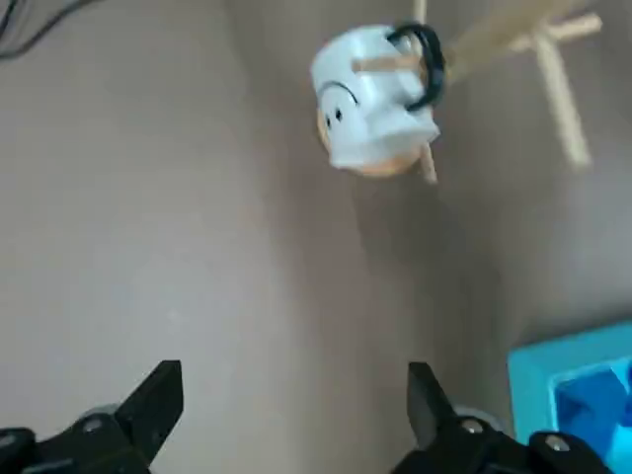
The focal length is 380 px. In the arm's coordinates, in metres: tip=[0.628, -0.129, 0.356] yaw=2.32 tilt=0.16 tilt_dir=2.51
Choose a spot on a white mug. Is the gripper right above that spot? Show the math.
White mug: pixel (370, 99)
Going straight down, the gripper lands at: (273, 255)
Offset right in the image ≈ 0.069 m
Offset up in the image ≈ 0.145 m
Image right, in the arm's axes = (cos(yaw), sin(yaw)) = (cos(2.32), sin(2.32)) = (-0.681, 0.732)
Image up, in the arm's axes = (-sin(yaw), cos(yaw)) = (-0.732, -0.681)
Move = offset right × image right + offset up × image up = 0.069 × (-0.681, 0.732) + 0.145 × (-0.732, -0.681) = (-0.153, -0.048) m
New position = tip + move = (0.628, -0.129) + (-0.153, -0.048) = (0.475, -0.177) m
Length of the move = √((-0.153)² + (-0.048)²) = 0.160 m
Lined up (within 0.02 m)? 0.160 ≥ 0.02, so no
